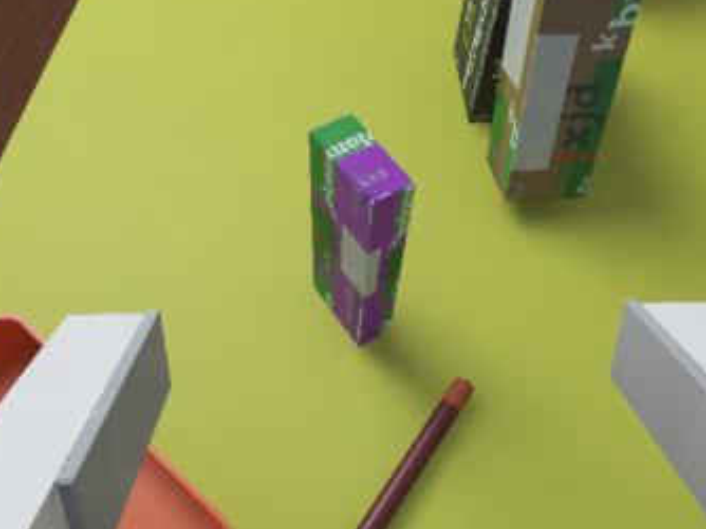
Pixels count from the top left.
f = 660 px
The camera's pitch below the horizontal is 56°.
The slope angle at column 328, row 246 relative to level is 90°.
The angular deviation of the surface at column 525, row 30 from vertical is 0°.
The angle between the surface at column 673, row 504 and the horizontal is 0°.
